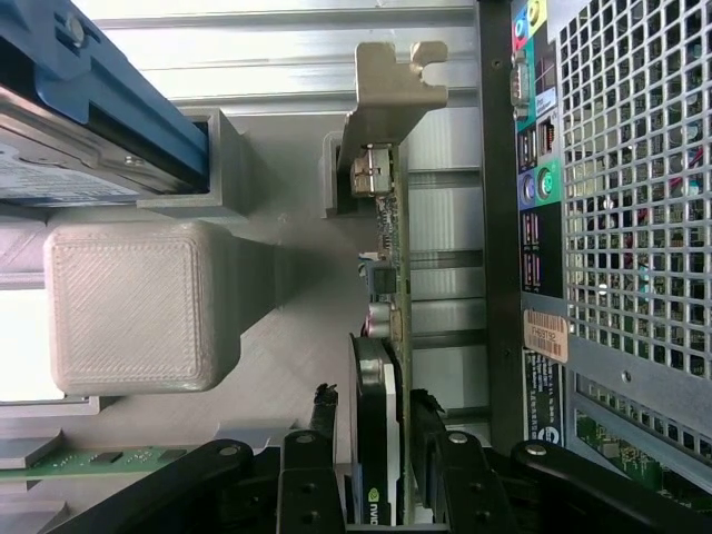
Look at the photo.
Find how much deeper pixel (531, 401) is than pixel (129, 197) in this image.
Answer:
Roughly 1.1 in
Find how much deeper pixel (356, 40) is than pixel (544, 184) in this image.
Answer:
Roughly 1.4 in
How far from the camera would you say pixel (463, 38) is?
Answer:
Roughly 8.4 in
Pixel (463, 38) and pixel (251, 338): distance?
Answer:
Roughly 7.1 in
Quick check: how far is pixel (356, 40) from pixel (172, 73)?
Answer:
Roughly 3.6 in
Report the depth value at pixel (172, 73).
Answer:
Roughly 8.3 in
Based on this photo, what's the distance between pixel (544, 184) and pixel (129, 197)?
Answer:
Roughly 6.6 in
